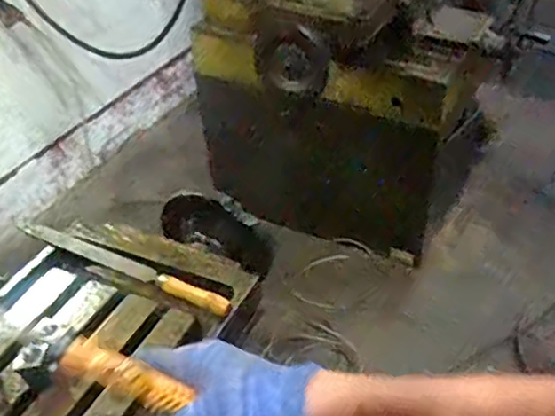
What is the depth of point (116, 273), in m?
0.648
